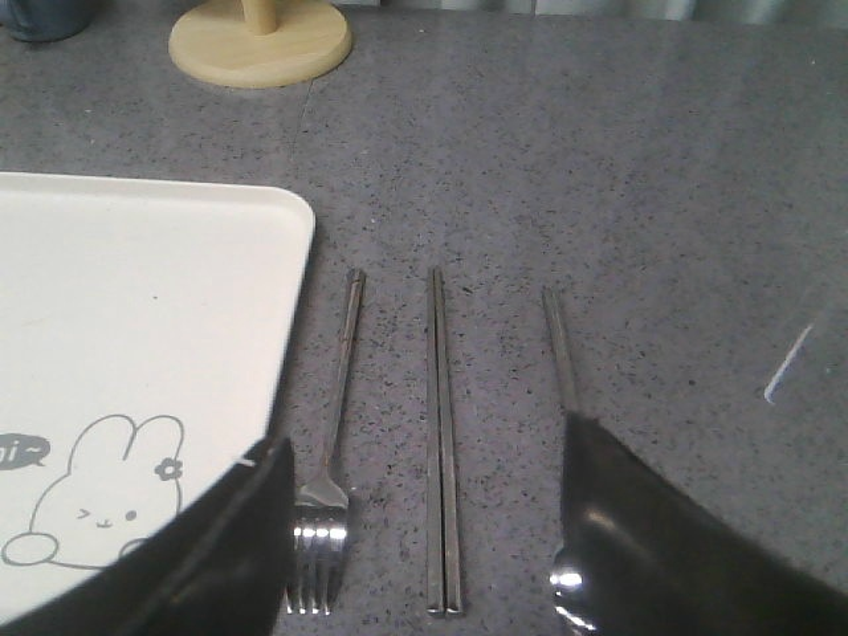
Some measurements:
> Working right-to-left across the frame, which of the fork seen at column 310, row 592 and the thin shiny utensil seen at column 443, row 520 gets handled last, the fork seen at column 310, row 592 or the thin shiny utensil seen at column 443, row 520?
The fork
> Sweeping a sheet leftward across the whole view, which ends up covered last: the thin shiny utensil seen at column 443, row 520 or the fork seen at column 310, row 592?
The fork
